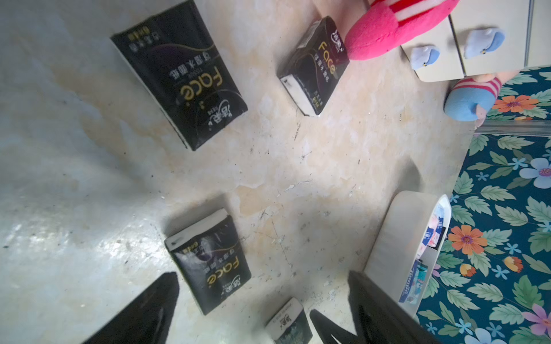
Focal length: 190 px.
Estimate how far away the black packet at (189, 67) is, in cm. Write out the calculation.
Physical size ≈ 4.4 cm
Endpoints: (151, 94), (216, 49)
Apparent size = √((216 - 151)² + (94 - 49)²) = 79 px
Depth = focal length · physical size / apparent size = 190 · 4.4 / 79 = 10.6 cm
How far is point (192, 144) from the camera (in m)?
0.117
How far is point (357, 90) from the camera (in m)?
0.236
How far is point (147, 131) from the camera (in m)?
0.121
